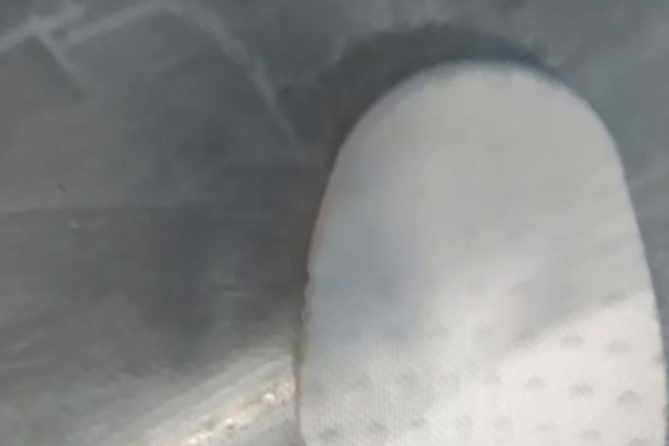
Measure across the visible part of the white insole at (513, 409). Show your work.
Physical size ≈ 8.5 cm
Edges: (299, 409), (665, 409)
Size in pixels = 665 − 299 = 366 px
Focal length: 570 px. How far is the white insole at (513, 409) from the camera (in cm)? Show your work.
Distance = focal length × physical size ÷ size in pixels = 570 × 8.5 ÷ 366 = 13.2 cm
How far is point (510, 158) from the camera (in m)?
0.109
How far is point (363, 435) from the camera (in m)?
0.122
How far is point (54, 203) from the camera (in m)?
0.110
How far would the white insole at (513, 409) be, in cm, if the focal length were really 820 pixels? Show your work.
Distance = focal length × physical size ÷ size in pixels = 820 × 8.5 ÷ 366 = 19.0 cm
